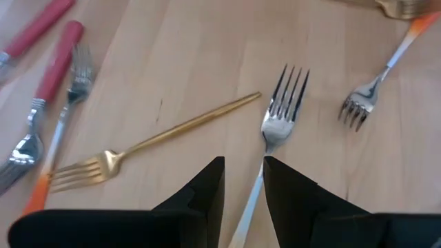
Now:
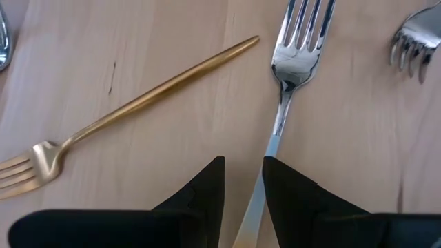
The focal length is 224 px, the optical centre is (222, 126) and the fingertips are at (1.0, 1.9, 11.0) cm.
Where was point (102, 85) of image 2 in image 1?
[152, 115]
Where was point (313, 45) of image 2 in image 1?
[290, 117]
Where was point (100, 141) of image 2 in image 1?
[148, 154]
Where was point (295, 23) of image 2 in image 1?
[279, 100]
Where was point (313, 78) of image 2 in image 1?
[288, 140]
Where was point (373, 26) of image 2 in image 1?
[332, 92]
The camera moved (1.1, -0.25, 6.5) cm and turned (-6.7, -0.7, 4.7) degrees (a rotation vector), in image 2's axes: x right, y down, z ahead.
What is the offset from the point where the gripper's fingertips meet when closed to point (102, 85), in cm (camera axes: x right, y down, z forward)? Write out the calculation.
Same point in image 1: (152, 115)
Lens distortion: small
With the camera's turn undone = (152, 115) rotated by (6.7, 0.7, -4.7) degrees = (152, 94)
Parallax in x = 152 - 102 = 50 px
Pixels from centre = 152 - 222 = -70 px
Depth = (focal length * move right - pixels from centre * move ahead) / parallax = (224 * 1.1 - (-70) * 6.5) / 50 = (246.4 - (-455)) / 50 = 701.4 / 50 = 14.0 cm
Right of the camera = (x - centre x) * depth / focal length = (102 - 222) * 14.0 / 224 = -7.5 cm
Down from the camera = (y - centre y) * depth / focal length = (85 - 126) * 14.0 / 224 = -2.6 cm
From the fingertips = (right, down, depth) - fingertips = (-7.5, -2.6, 14.0) - (1.0, 1.9, 11.0) = (-8.5, -4.5, 3.0) cm
Between the fingers? no
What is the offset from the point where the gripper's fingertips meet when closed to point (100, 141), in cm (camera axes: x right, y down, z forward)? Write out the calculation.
Same point in image 1: (148, 154)
Lens distortion: small
With the camera's turn undone = (148, 154) rotated by (6.7, 0.7, -4.7) degrees = (153, 133)
Parallax in x = 153 - 100 = 53 px
Pixels from centre = 153 - 222 = -69 px
Depth = (focal length * move right - pixels from centre * move ahead) / parallax = (224 * 1.1 - (-69) * 6.5) / 53 = (246.4 - (-448.5)) / 53 = 694.9 / 53 = 13.1 cm
Right of the camera = (x - centre x) * depth / focal length = (100 - 222) * 13.1 / 224 = -7.1 cm
Down from the camera = (y - centre y) * depth / focal length = (141 - 126) * 13.1 / 224 = 0.9 cm
From the fingertips = (right, down, depth) - fingertips = (-7.1, 0.9, 13.1) - (1.0, 1.9, 11.0) = (-8.1, -1.0, 2.1) cm
Between the fingers? no
